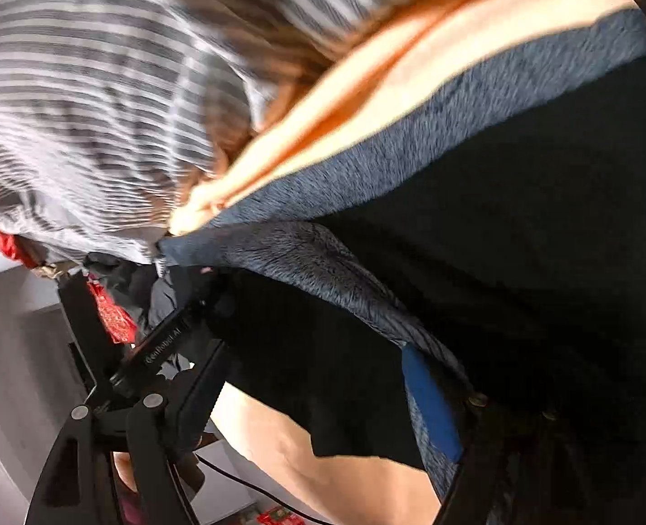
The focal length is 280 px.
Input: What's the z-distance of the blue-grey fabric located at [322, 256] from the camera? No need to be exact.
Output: approx. 15 centimetres
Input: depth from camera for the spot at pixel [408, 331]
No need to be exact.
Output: approx. 12 centimetres
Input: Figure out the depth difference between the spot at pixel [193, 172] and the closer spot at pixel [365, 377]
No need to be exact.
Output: approx. 6 centimetres
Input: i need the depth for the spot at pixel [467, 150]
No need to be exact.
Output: approx. 10 centimetres
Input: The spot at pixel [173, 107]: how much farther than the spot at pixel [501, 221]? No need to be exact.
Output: approx. 4 centimetres
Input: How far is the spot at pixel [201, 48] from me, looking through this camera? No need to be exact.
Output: approx. 10 centimetres
